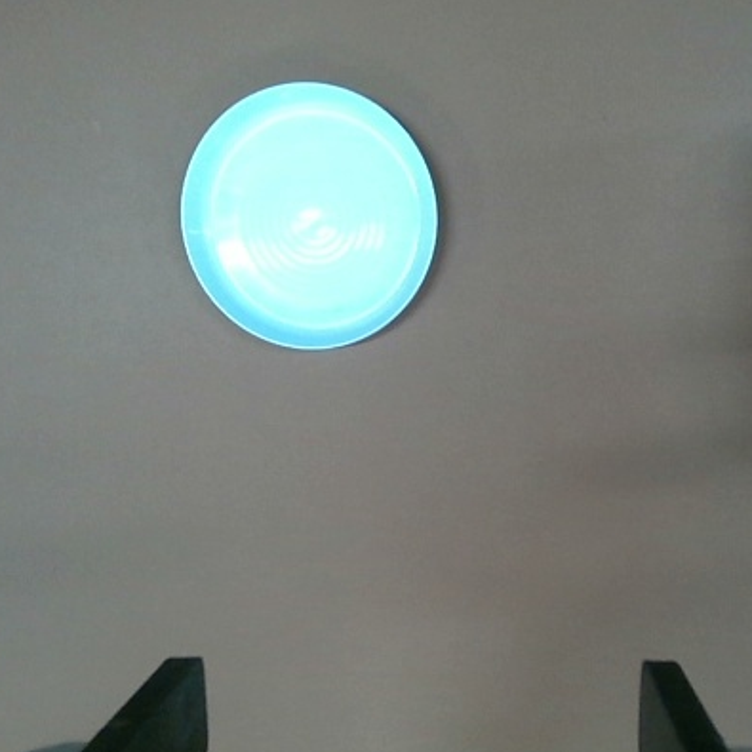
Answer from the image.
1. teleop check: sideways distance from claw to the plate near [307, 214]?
108 mm to the left
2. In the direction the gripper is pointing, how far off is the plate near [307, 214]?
390 mm
